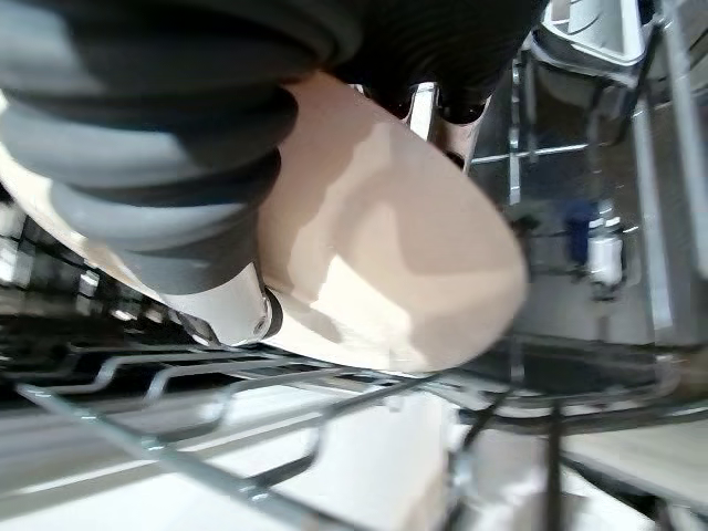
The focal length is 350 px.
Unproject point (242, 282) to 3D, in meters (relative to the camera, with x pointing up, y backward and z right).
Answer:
(0.000, -0.078, -0.021)

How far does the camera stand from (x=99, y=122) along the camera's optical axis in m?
0.041

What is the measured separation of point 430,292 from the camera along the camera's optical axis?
0.297ft

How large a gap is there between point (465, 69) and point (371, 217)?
36mm

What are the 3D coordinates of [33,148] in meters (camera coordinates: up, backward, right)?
(0.017, -0.044, -0.038)

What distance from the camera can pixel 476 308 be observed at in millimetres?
93

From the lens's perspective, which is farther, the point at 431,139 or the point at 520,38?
the point at 431,139

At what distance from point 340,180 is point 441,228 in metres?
0.035

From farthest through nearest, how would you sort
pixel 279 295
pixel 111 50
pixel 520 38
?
pixel 279 295 > pixel 520 38 > pixel 111 50

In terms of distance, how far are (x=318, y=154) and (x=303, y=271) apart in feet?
0.087

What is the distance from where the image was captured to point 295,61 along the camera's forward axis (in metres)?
0.044

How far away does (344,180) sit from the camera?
89 millimetres

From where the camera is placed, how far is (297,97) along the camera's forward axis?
0.060 m

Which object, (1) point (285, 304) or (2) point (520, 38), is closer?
(2) point (520, 38)

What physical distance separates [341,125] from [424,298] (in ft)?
0.159

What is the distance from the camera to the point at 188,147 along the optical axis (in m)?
0.042

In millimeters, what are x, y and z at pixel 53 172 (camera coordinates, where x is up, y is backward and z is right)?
(14, -45, -37)

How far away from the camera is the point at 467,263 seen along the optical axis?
3.19 inches

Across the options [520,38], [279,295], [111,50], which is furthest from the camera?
[279,295]

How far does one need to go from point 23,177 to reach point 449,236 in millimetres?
83

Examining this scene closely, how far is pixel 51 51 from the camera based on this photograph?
0.036m

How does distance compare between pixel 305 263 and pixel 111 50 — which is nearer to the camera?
pixel 111 50

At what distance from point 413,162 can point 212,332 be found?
0.067 m
